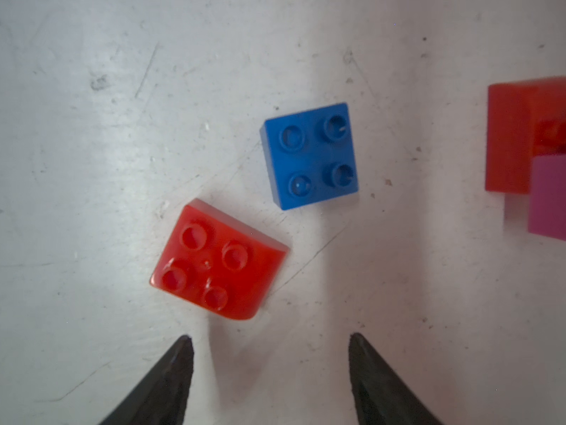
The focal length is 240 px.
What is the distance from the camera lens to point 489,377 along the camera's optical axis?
0.510 ft

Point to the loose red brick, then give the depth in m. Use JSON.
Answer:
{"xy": [217, 261], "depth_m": 0.092}

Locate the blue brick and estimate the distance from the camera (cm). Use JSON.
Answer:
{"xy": [311, 154], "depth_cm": 9.2}

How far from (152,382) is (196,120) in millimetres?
88

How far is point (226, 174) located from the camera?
0.346ft

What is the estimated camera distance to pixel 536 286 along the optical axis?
0.491 feet

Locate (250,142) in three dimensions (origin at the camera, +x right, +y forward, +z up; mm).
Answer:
(-15, 105, 29)

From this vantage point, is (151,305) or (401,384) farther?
(151,305)

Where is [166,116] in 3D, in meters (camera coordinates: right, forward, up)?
(-0.049, 0.097, 0.037)

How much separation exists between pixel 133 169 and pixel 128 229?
2.4 cm

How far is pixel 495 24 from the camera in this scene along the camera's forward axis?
0.384ft

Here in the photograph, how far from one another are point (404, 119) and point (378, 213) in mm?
43

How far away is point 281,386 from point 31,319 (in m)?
0.122

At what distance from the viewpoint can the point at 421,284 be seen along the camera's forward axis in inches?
5.29

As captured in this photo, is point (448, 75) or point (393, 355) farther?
point (393, 355)

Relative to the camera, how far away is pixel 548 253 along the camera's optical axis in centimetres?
14.7

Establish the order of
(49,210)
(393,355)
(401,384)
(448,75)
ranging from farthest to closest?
(393,355) → (448,75) → (49,210) → (401,384)

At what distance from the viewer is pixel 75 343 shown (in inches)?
4.15

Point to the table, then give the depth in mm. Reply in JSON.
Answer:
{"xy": [55, 147], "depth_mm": 91}

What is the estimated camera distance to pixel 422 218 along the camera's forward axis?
12.7 centimetres
